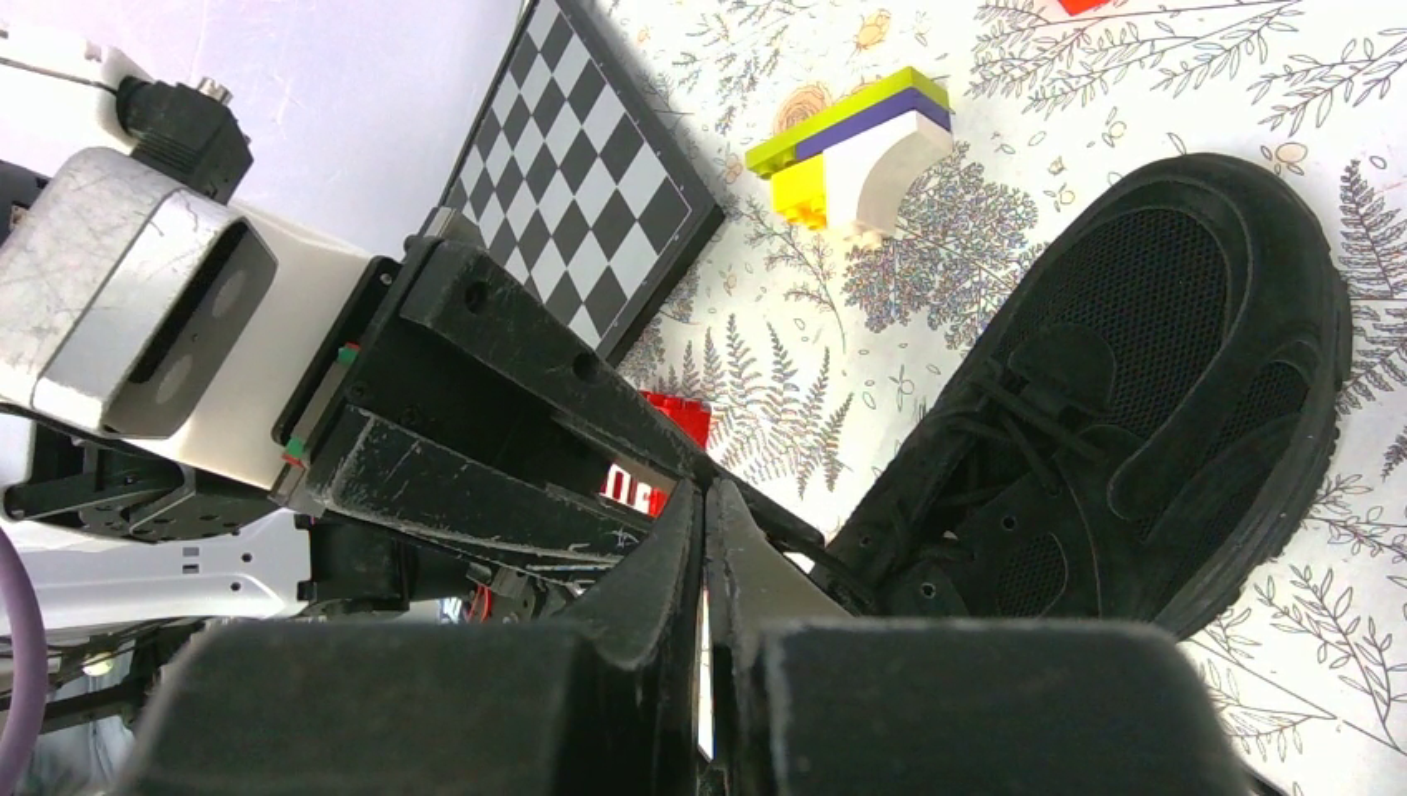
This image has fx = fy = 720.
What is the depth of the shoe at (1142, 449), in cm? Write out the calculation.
Real size ~ 10.9 cm
Opposite edges: (982, 334), (1280, 550)
Apparent size = sqrt((1280 - 982)**2 + (550 - 334)**2) = 368 px
Distance = focal length * real size / apparent size = 720 * 10.9 / 368 = 21.3 cm
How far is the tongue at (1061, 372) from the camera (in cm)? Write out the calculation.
Real size ~ 2.6 cm
Opposite edges: (1060, 412), (1064, 324)
Apparent size = sqrt((1064 - 1060)**2 + (412 - 324)**2) = 88 px
Distance = focal length * real size / apparent size = 720 * 2.6 / 88 = 21.3 cm
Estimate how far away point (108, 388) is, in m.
0.115
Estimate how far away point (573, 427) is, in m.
0.184
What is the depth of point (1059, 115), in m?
0.285
